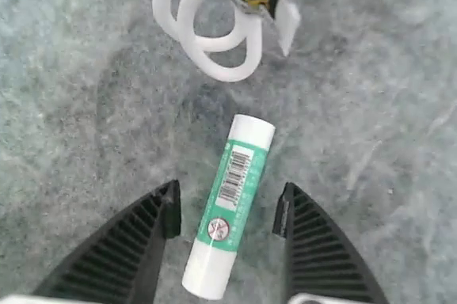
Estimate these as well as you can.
The glue stick: how wide?
=> 0.019 m.
What is the length of the glue stick at its widest or tallest, whichever is longer?
=> 0.080 m.
